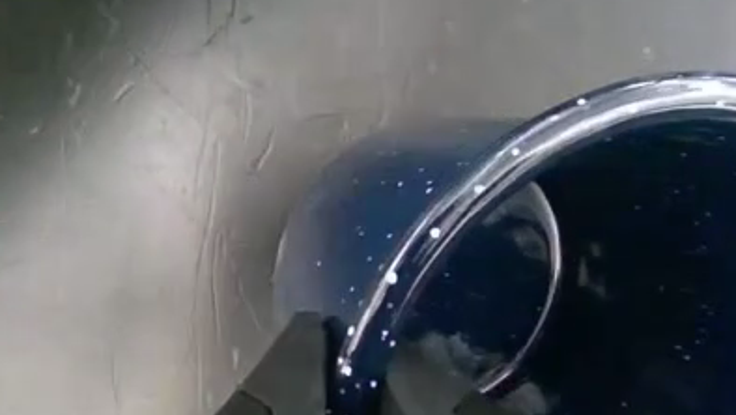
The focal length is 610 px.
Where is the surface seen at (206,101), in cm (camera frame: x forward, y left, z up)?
(19.4, 5.3, 3.4)

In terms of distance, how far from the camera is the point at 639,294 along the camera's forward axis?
0.154m

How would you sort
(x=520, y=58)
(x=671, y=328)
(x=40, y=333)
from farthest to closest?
(x=520, y=58), (x=40, y=333), (x=671, y=328)

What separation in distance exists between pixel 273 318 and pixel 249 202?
0.039 meters

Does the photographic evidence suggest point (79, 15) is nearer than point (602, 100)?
No

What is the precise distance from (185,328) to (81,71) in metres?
0.090

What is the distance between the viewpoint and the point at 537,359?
0.171 meters

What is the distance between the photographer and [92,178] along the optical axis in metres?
0.187

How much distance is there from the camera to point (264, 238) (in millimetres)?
198

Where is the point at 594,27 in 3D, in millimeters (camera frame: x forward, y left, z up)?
(220, -75, 60)

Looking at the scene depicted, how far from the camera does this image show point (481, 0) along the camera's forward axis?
212 mm

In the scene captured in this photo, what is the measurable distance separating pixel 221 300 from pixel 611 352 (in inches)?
4.51

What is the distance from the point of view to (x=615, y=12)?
0.221m

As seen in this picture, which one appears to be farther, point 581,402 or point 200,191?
point 200,191

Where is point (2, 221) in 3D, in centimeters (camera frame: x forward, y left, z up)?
(18.1, 11.8, -0.4)

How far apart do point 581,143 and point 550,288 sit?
0.093 meters

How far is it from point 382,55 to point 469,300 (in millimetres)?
87

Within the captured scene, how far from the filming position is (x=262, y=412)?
6.6 centimetres

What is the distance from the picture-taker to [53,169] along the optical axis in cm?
18.4

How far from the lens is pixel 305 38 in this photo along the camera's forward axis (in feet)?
0.658

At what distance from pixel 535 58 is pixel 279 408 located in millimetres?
178

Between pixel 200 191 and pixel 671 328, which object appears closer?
pixel 671 328

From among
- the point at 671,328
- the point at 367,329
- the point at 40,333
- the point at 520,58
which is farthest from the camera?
the point at 520,58
